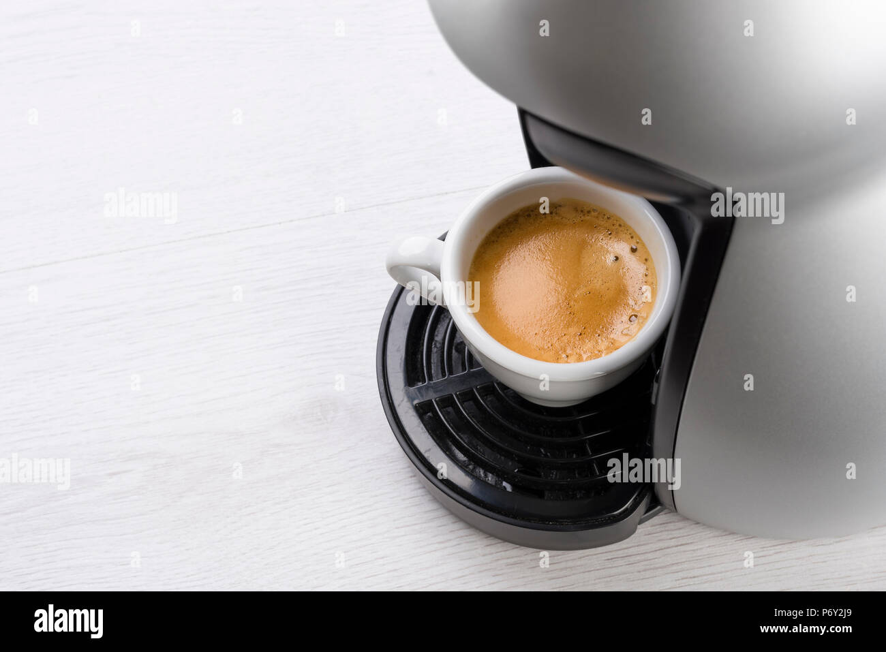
* **the cup rim located at <540, 365> width estimate:** 7.8 centimetres.
* **the white espresso cup located at <455, 295> width estimate:** 7.6 centimetres.
* **the coffee in cup located at <563, 282> width estimate:** 6.4 centimetres.
* **the cup handle located at <417, 266> range from camera:** 44.7 centimetres.
